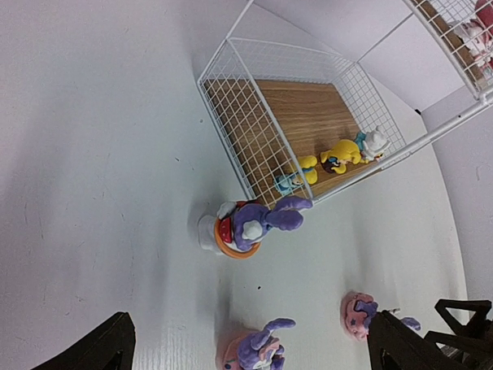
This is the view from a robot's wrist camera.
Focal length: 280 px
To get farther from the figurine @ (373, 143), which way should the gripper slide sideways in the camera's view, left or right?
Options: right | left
left
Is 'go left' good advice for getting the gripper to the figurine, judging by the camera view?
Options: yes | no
no
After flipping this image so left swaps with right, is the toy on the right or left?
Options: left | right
left
